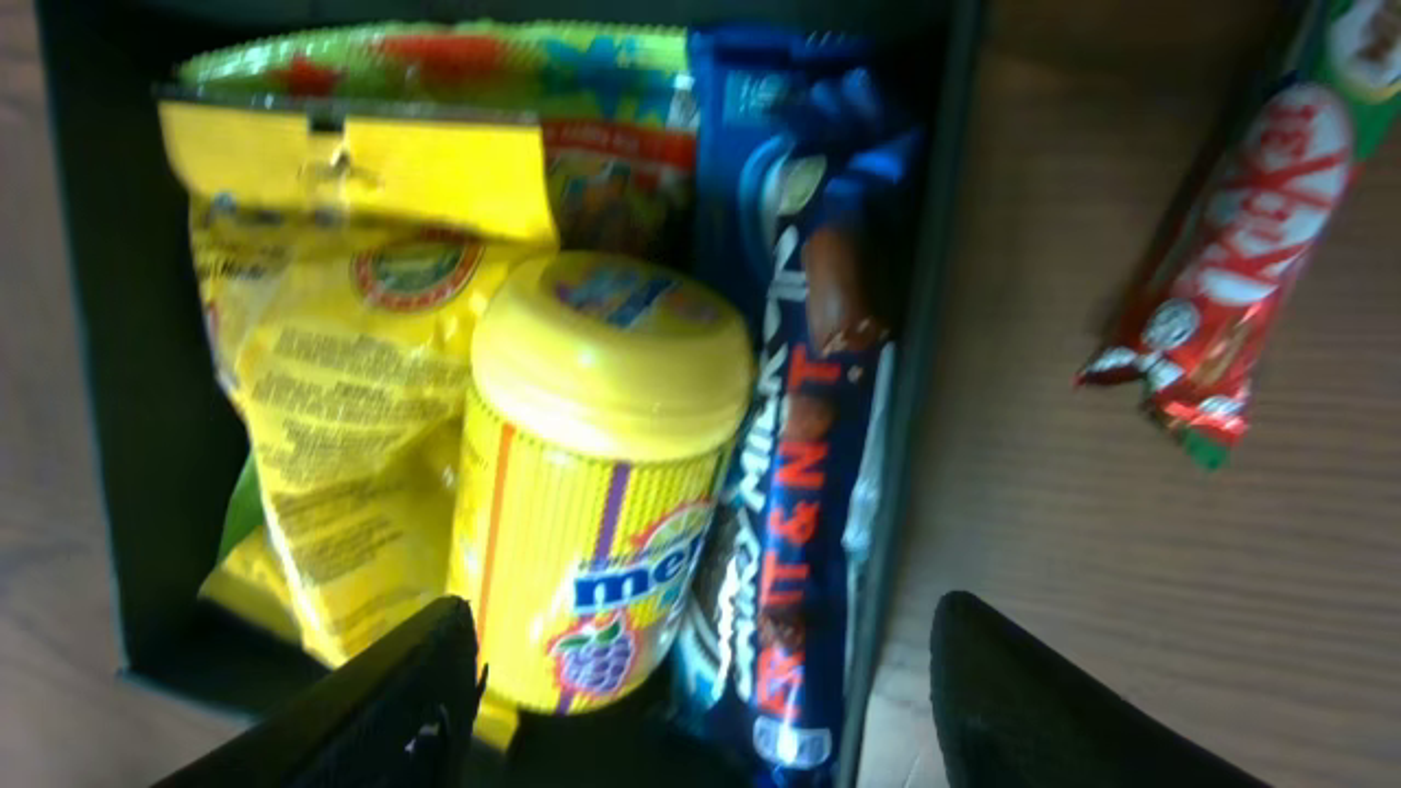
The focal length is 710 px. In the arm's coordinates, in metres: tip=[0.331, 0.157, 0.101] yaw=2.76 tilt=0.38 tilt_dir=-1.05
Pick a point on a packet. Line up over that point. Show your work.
Packet: at (1185, 346)
Where the gripper would land: (761, 536)
Error right in the image ≈ 0.079 m
Error up in the image ≈ 0.034 m
Image right, in the arm's axes = (cos(yaw), sin(yaw)) = (cos(2.76), sin(2.76)) = (-0.928, 0.372)
Image up, in the arm's axes = (-sin(yaw), cos(yaw)) = (-0.372, -0.928)
Move = error right · image right + error up · image up = 0.079 · (-0.928, 0.372) + 0.034 · (-0.372, -0.928) = (-0.086, -0.002) m
New position = tip + move = (0.331, 0.157) + (-0.086, -0.002) = (0.245, 0.155) m
Distance to move = √((-0.086)² + (-0.002)²) = 0.086 m
Already lined up (within 0.02 m)? 0.086 ≥ 0.02, so no
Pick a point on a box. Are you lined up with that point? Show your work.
Box: at (171, 447)
Where the gripper would land: (761, 536)
Error right in the image ≈ -0.168 m
Error up in the image ≈ -0.002 m
Image right, in the arm's axes = (cos(yaw), sin(yaw)) = (cos(2.76), sin(2.76)) = (-0.928, 0.372)
Image up, in the arm's axes = (-sin(yaw), cos(yaw)) = (-0.372, -0.928)
Move = error right · image right + error up · image up = -0.168 · (-0.928, 0.372) + (-0.002) · (-0.372, -0.928) = (0.157, -0.061) m
New position = tip + move = (0.331, 0.157) + (0.157, -0.061) = (0.488, 0.096) m
Distance to move = √(0.157² + (-0.061)²) = 0.168 m
Lined up (within 0.02 m)? 0.168 ≥ 0.02, so no
